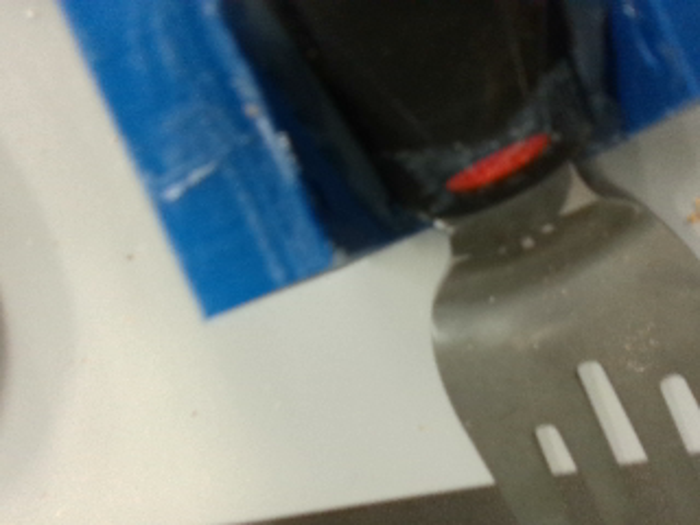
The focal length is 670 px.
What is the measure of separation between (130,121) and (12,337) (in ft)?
0.251

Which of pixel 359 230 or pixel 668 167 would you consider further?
pixel 668 167

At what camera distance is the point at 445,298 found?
10.0 centimetres

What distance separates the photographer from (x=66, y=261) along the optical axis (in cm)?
10.6

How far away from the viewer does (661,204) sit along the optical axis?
0.093 meters

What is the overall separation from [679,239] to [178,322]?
2.98 inches

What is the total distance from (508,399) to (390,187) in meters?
0.055

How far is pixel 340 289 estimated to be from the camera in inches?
4.01

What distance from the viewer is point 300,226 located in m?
0.049

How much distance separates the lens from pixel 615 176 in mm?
92

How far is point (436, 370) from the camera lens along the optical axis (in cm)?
10.5

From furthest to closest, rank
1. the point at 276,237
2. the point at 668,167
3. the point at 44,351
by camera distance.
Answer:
the point at 44,351
the point at 668,167
the point at 276,237

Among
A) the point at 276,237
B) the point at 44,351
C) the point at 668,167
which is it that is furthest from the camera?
the point at 44,351

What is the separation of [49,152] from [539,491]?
9.3cm

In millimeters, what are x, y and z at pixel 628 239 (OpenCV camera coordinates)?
(37, -3, 94)

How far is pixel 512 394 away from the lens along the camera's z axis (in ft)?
0.341

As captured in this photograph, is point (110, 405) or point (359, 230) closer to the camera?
point (359, 230)

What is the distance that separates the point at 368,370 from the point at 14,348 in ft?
0.194

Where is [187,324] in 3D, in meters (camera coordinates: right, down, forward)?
(-0.028, 0.010, 0.107)

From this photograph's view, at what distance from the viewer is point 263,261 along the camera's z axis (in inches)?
1.97

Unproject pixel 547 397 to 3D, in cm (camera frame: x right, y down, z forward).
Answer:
(2.9, 2.1, 10.4)

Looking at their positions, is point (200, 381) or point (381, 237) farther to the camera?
point (200, 381)
